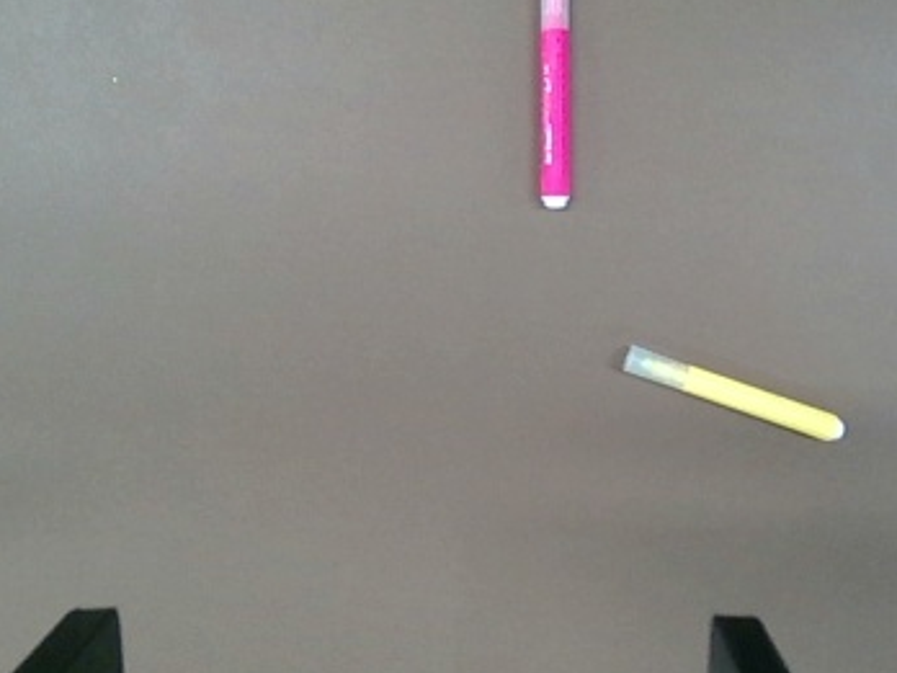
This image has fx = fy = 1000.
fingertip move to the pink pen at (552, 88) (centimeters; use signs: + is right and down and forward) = (+4.7, -11.8, +40.3)
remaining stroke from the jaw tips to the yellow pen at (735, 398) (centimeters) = 39.6
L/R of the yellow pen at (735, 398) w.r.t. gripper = right
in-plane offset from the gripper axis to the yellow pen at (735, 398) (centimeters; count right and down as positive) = (+15.2, +5.5)
